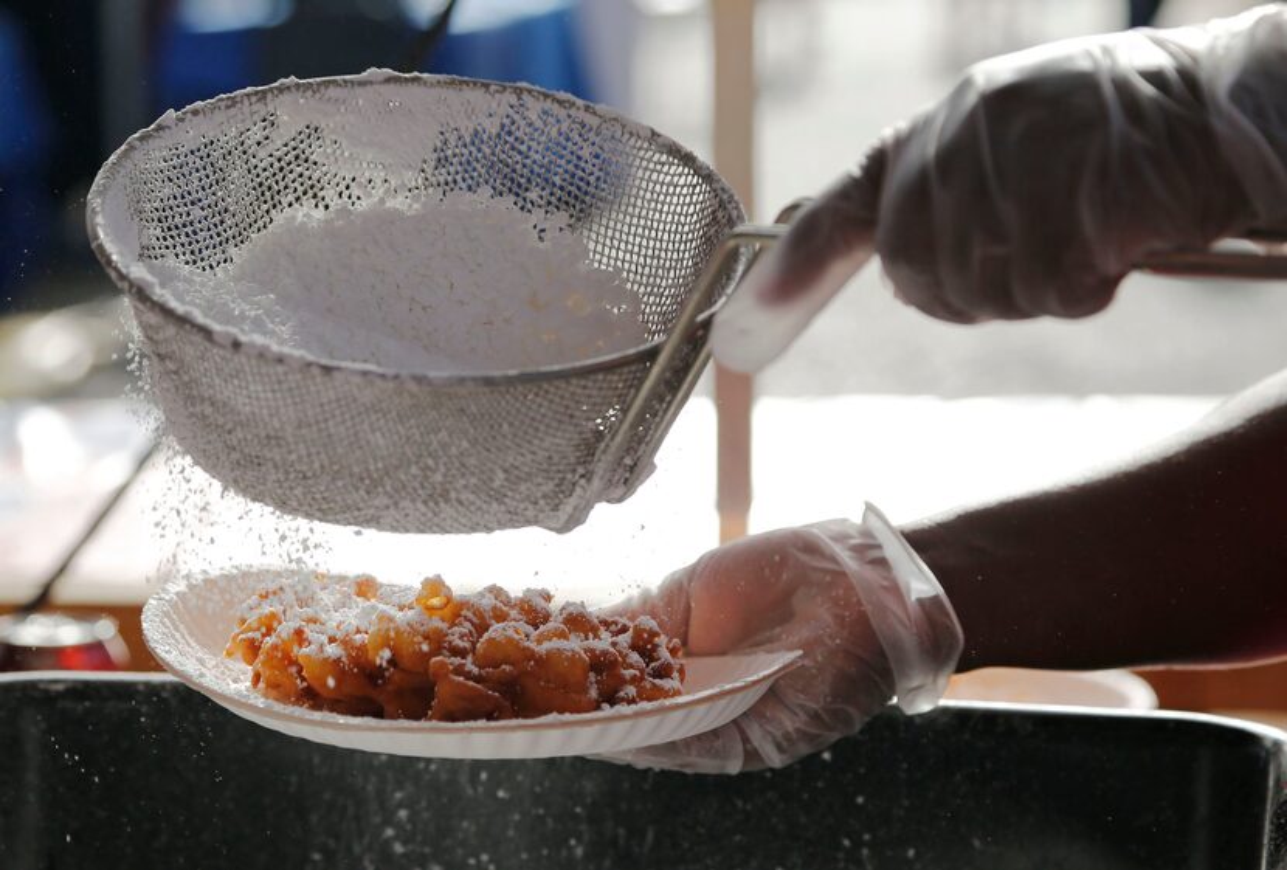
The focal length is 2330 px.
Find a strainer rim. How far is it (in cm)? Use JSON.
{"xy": [351, 366], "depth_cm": 69.1}
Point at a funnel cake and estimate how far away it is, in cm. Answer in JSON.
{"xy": [445, 652], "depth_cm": 77.1}
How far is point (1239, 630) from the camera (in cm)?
86.8
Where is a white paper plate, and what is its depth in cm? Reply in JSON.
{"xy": [617, 729], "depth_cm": 73.1}
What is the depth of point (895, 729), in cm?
79.8
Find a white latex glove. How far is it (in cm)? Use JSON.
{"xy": [817, 616], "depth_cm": 85.6}
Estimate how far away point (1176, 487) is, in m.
0.872
